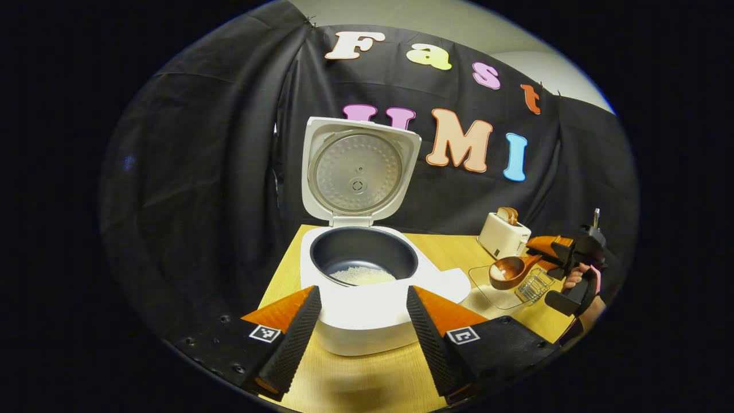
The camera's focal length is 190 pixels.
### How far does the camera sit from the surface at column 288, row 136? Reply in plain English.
Around 24.2 inches.

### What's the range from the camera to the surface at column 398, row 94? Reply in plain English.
Close to 24.1 inches.

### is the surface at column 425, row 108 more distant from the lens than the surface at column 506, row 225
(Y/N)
Y

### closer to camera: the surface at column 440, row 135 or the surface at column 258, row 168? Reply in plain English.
The surface at column 258, row 168 is closest.

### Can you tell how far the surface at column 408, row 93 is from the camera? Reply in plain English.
Roughly 23.9 inches from the viewpoint.

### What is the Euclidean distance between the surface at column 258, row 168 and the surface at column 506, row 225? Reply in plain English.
approx 37.2 inches

